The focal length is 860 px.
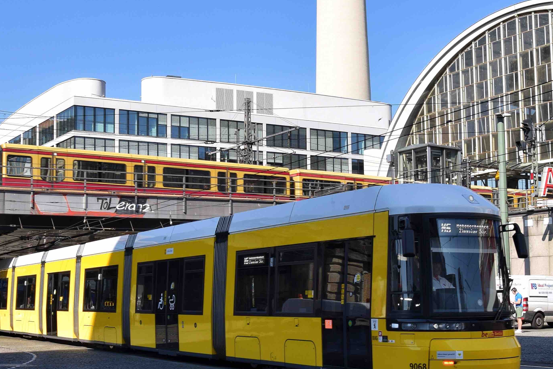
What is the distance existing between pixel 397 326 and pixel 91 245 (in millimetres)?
14048

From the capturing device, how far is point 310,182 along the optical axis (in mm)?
39529

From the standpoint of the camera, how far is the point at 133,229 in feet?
121

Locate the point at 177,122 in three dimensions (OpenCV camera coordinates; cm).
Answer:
(-890, -549, 7906)

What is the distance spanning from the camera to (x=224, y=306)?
18.0 meters

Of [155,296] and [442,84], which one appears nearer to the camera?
[155,296]

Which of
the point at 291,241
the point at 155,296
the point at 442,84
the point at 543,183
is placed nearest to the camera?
the point at 291,241

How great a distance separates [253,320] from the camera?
16.8 meters

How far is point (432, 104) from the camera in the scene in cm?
7948

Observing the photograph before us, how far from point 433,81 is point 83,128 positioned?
31456mm

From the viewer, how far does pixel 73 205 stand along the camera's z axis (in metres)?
33.6

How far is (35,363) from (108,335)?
392 centimetres

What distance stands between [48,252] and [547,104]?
50.0 m

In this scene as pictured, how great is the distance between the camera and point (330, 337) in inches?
571

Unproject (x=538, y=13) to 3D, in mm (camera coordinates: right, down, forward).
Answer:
(20761, -13441, 68739)

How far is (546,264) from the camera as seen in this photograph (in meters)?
39.1

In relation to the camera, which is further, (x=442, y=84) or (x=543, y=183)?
(x=442, y=84)

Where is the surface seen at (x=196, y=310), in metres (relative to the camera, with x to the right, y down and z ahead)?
(-1.78, 2.80, 19.06)

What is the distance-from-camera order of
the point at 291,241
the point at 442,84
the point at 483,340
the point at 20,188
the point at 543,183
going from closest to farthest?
the point at 483,340, the point at 291,241, the point at 20,188, the point at 543,183, the point at 442,84

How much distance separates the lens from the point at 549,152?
68137mm

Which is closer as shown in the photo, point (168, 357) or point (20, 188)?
point (168, 357)

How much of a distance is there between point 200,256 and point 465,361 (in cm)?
788

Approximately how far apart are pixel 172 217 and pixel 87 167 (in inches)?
151
